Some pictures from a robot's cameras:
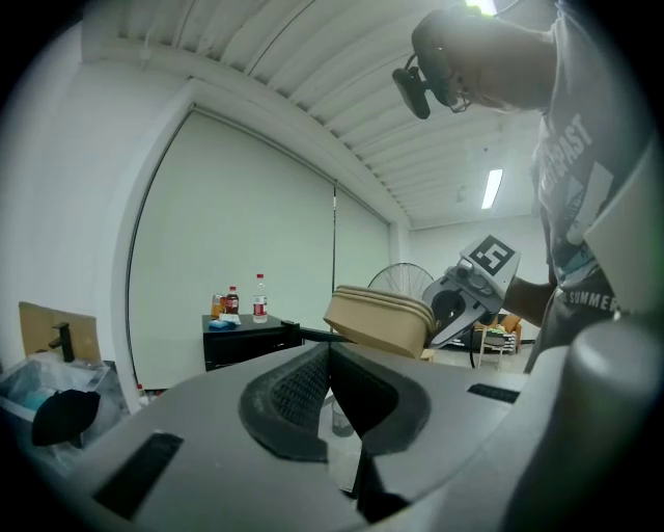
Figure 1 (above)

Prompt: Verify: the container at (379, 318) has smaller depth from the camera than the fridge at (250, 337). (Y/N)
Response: Y

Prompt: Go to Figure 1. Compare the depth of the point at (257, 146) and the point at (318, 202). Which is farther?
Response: the point at (318, 202)

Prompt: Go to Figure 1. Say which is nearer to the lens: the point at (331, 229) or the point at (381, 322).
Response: the point at (381, 322)

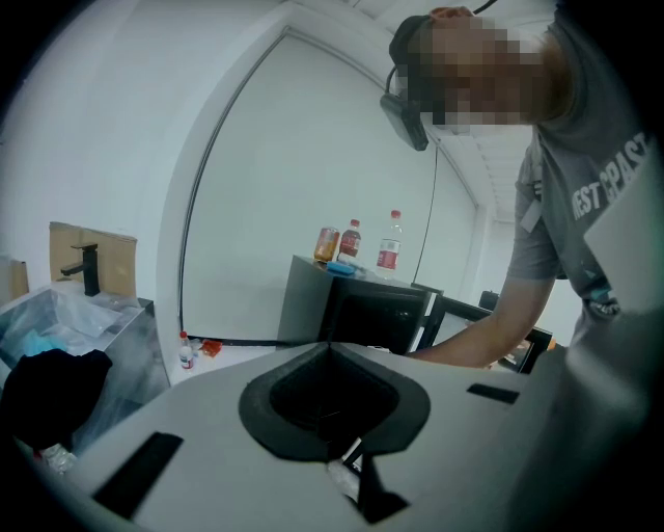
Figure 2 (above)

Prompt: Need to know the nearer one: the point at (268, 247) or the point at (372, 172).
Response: the point at (268, 247)

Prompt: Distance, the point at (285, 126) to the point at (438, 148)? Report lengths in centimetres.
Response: 165.9cm

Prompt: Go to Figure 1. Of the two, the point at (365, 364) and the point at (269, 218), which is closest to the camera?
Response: the point at (365, 364)

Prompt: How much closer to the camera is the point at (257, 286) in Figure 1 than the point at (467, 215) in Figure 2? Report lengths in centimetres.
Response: 118.3cm

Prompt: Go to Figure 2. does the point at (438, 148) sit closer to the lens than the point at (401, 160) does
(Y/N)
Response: N

